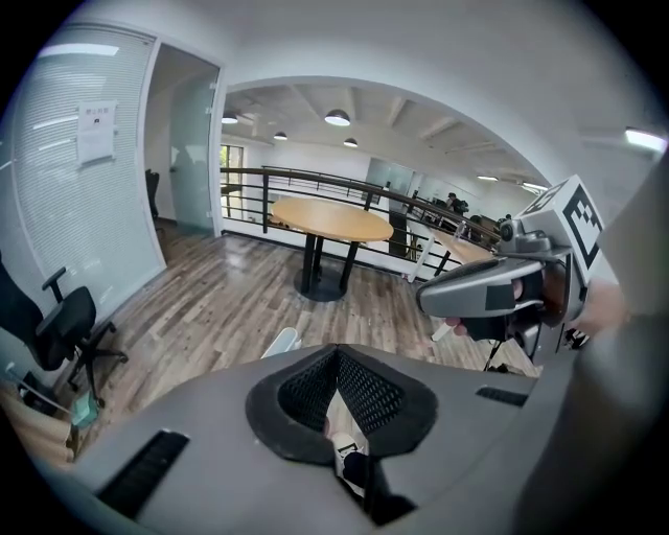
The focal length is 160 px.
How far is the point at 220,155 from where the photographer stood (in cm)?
153.8

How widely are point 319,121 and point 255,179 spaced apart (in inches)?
139.02

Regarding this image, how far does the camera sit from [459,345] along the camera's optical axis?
1217 mm

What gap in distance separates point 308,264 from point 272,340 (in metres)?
0.638

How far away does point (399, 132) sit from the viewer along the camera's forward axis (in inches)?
195.74

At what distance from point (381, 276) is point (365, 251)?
466mm

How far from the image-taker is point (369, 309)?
1445 mm

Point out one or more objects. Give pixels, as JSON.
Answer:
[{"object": "dustpan", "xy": [279, 343]}]

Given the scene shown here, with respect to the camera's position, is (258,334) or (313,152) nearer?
(258,334)

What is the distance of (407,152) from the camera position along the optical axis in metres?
5.454

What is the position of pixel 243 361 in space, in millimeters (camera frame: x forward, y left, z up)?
(840, 588, -599)

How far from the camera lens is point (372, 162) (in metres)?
6.287

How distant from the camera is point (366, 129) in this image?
507.7cm

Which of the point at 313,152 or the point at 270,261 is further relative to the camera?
the point at 313,152

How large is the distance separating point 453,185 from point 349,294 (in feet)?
26.227

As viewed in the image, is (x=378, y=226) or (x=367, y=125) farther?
(x=367, y=125)

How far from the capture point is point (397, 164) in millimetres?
5996

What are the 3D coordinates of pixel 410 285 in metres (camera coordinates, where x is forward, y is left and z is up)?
(1.927, -0.974, -0.236)
